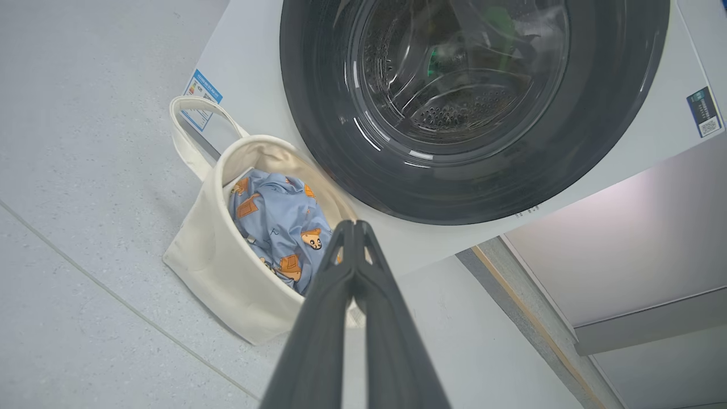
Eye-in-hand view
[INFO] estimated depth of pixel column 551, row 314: 1.684 meters
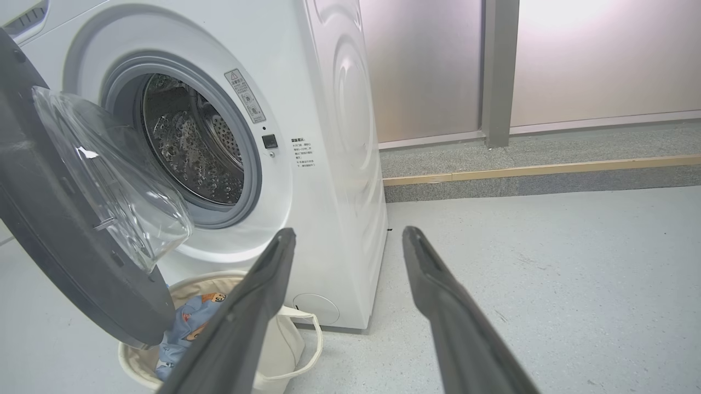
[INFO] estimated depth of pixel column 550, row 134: 1.217 meters
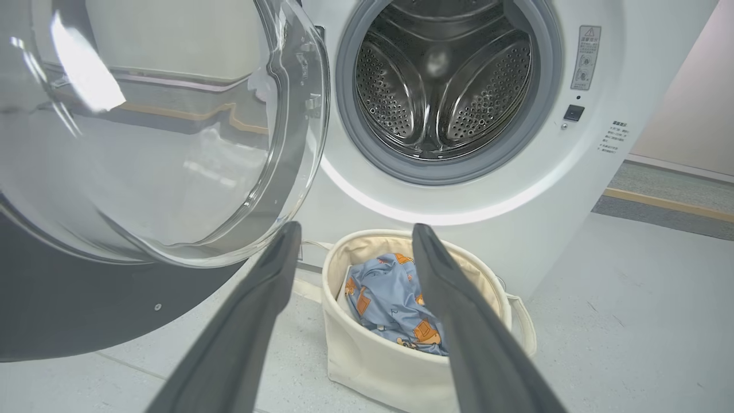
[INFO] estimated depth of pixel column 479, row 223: 0.543 meters
